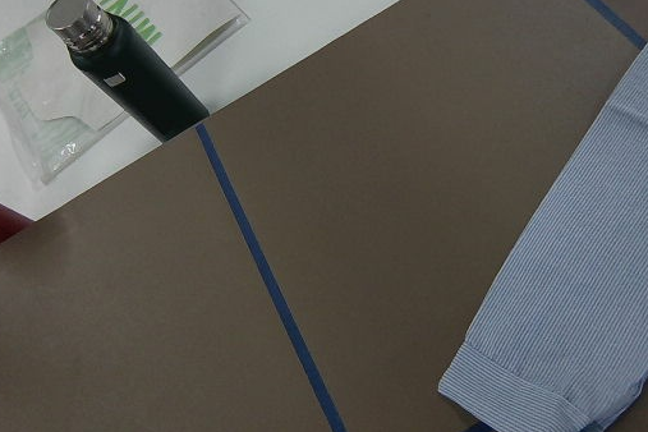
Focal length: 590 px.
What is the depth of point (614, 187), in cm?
49.3
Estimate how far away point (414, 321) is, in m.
0.487
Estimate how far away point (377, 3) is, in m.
0.789
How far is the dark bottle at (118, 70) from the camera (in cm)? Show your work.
True size ≈ 6.8 cm
Opposite edges: (101, 87), (146, 43)
Size in pixels = √((146 - 101)² + (87 - 43)²) = 63 px
Distance from the camera = focal length × true size / size in pixels = 590 × 6.8 / 63 = 63.7 cm
